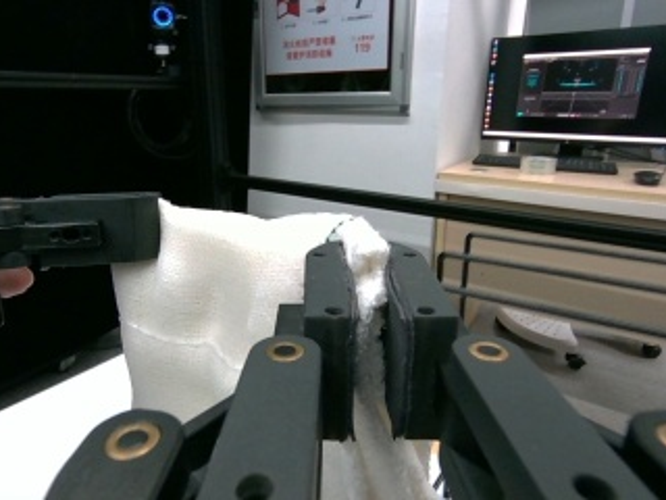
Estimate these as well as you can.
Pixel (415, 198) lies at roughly 1.19 m from the camera.
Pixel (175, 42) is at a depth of 1.45 m.
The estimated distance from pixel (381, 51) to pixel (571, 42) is 0.64 m.
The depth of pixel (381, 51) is 1.42 m.
